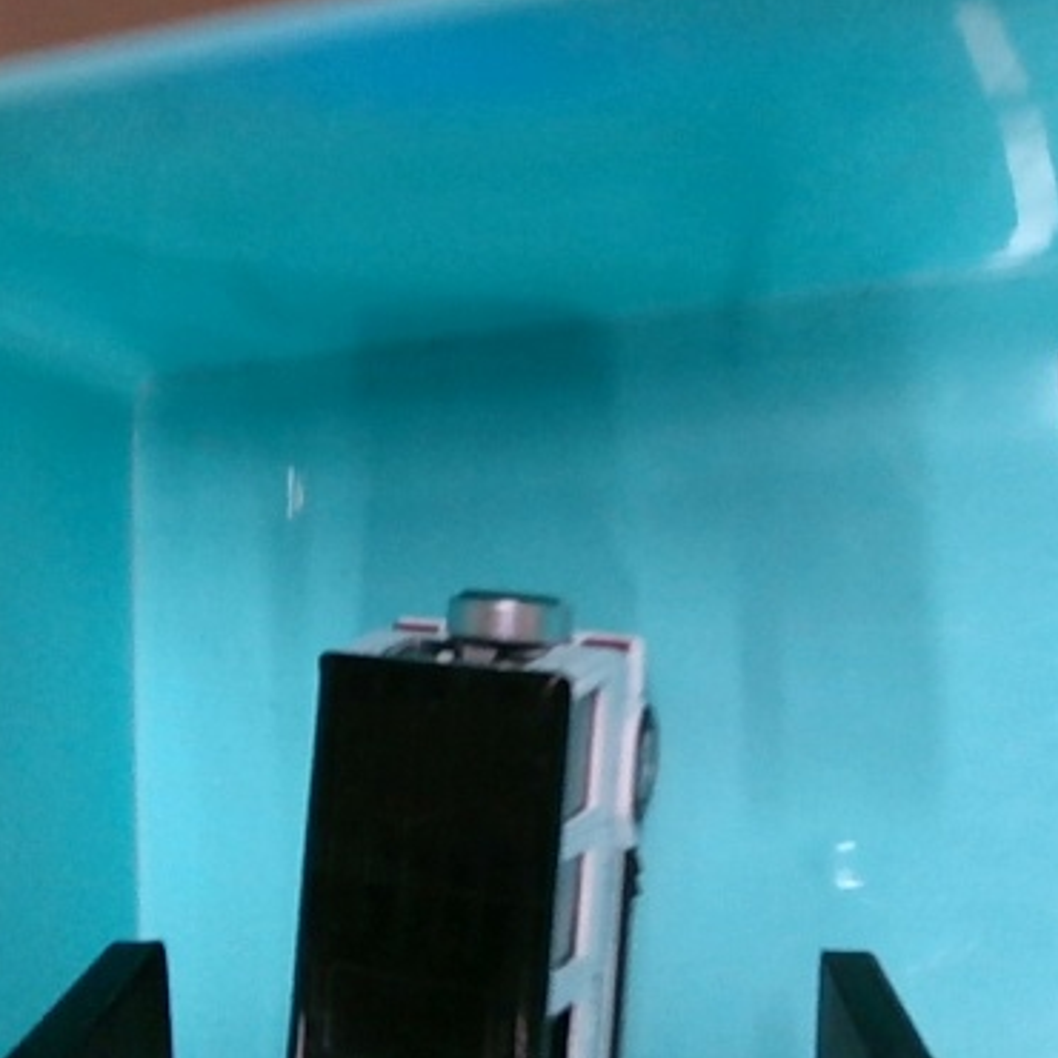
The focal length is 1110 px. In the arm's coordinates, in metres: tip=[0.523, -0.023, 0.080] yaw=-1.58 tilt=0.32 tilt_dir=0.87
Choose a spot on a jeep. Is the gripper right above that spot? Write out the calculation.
Jeep: pixel (473, 910)
Going straight down, the gripper lands at: (518, 960)
Error right in the picture ≈ -0.007 m
Error up in the picture ≈ 0.007 m
Picture right, in the arm's axes = (cos(yaw), sin(yaw)) = (cos(-1.58), sin(-1.58)) = (-0.009, -1.000)
Picture up, in the arm's axes = (-sin(yaw), cos(yaw)) = (1.000, -0.009)
Move = error right × picture right + error up × picture up = -0.007 × (-0.009, -1.000) + 0.007 × (1.000, -0.009) = (0.007, 0.007) m
Goal = tip + move = (0.523, -0.023) + (0.007, 0.007) = (0.530, -0.016) m
Length of the move = √(0.007² + 0.007²) = 0.010 m
Lined up (within 0.02 m)? 0.010 < 0.02, so yes
